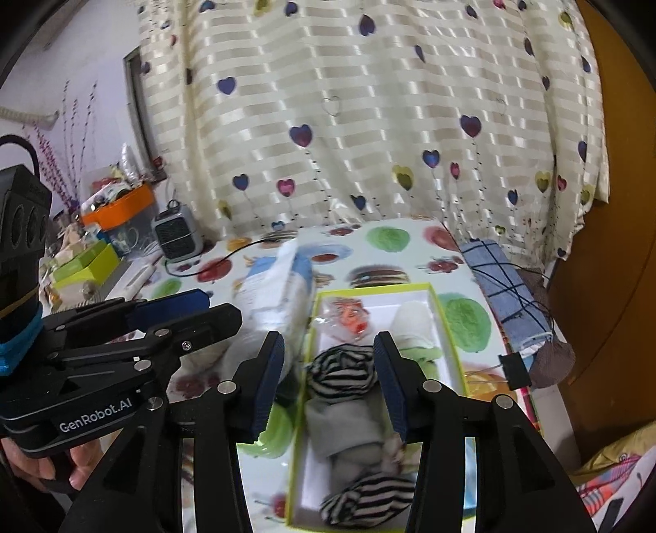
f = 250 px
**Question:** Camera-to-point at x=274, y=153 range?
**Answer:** 0.595 m.

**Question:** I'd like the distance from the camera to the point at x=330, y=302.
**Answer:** 0.324 m.

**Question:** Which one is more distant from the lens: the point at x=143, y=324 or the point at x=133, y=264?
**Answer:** The point at x=133, y=264.

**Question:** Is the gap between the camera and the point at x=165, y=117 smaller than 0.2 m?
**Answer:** Nope.

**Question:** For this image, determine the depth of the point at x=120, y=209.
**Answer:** 0.570 m.

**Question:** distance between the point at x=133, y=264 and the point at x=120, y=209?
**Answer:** 0.185 m.

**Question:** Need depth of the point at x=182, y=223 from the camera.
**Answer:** 0.519 m.

